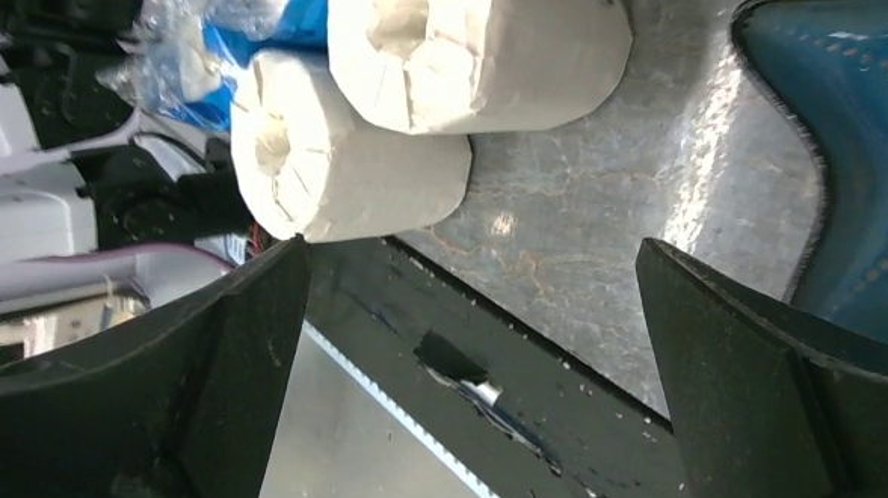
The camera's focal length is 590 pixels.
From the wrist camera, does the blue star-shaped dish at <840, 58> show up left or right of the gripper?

right

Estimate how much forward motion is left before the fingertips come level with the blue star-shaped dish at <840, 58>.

~3.9 in

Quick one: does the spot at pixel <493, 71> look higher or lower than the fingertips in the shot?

higher

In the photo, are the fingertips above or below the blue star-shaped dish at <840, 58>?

below

